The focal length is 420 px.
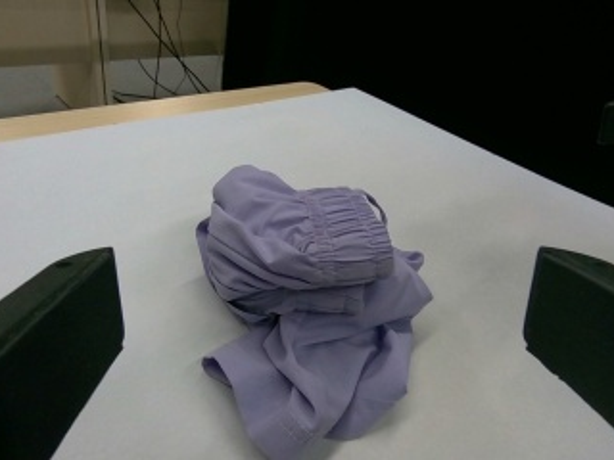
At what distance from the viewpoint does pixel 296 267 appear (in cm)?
19.1

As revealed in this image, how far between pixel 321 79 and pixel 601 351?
4.934 feet

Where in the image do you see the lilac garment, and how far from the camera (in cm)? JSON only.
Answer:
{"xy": [311, 288], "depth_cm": 19.8}

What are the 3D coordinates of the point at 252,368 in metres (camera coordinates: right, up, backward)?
(-0.027, -0.069, -0.205)

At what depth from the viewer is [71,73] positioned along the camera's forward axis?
1661mm

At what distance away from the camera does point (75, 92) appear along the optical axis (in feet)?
5.59

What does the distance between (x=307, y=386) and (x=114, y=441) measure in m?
0.09

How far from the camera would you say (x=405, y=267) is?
24.5 centimetres

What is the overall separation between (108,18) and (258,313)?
1.62m

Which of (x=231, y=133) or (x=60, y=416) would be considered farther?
(x=231, y=133)

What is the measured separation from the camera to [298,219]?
0.22 metres

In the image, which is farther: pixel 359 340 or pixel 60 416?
pixel 359 340

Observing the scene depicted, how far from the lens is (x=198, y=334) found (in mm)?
247

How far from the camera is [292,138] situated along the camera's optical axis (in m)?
0.49

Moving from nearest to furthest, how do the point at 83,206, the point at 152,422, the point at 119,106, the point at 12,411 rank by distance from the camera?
the point at 12,411, the point at 152,422, the point at 83,206, the point at 119,106

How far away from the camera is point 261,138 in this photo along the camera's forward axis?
47.3 centimetres

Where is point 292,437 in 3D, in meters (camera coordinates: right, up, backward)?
(-0.007, -0.095, -0.189)

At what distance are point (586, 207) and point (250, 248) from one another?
0.46 metres
